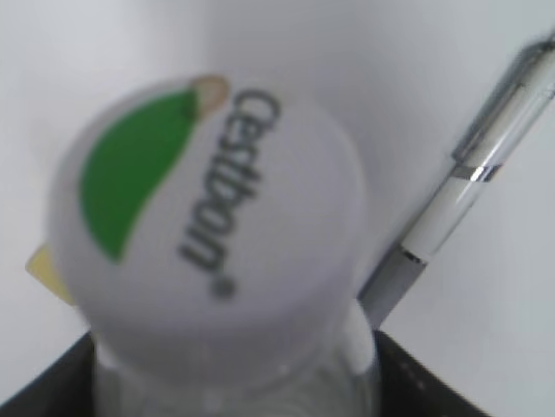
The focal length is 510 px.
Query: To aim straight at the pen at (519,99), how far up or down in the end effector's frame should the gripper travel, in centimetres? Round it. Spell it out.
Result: Up by five centimetres
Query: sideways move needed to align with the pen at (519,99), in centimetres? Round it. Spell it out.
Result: Right by nine centimetres
